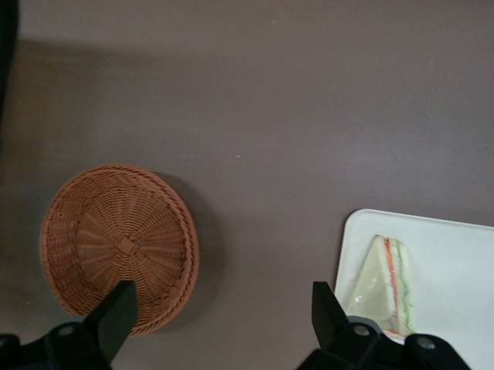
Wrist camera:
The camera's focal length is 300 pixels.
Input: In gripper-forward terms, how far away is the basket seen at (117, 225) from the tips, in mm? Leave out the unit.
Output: 369
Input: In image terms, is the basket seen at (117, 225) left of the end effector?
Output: Yes
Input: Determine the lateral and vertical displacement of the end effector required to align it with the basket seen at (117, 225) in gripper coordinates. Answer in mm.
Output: left by 223 / down by 75
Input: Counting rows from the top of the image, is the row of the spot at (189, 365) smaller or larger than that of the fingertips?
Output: Larger
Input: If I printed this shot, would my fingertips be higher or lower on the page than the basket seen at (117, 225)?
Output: Lower
